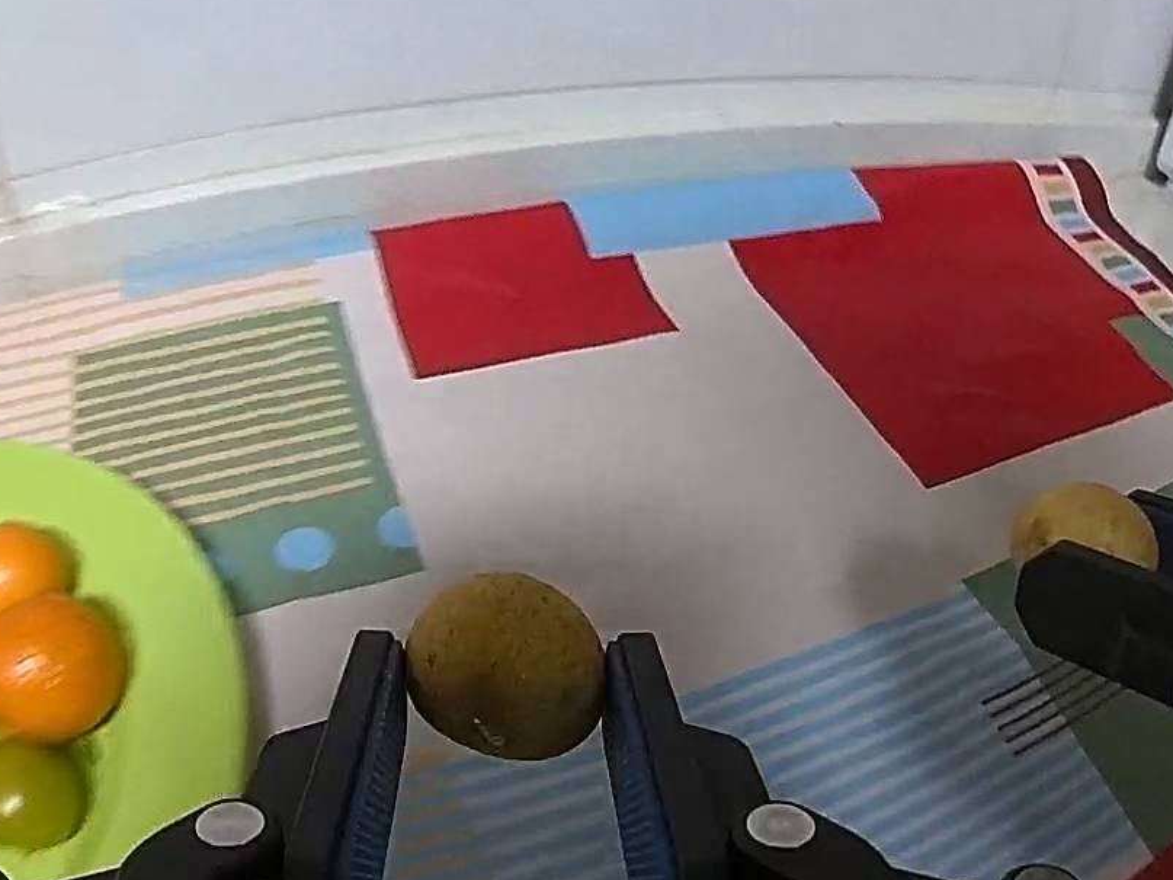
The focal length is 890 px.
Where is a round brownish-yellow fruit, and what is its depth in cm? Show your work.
Position in the image: (505, 665)
Opposite edges: (407, 667), (605, 667)
Size in the image = 605 − 407 = 198 px
Physical size ≈ 2.7 cm
Distance = focal length × physical size ÷ size in the image = 890 × 2.7 ÷ 198 = 12.1 cm
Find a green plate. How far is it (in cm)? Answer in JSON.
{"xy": [166, 607], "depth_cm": 22.4}
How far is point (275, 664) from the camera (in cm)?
23.1
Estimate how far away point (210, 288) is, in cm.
34.3
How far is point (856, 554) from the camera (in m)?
0.27
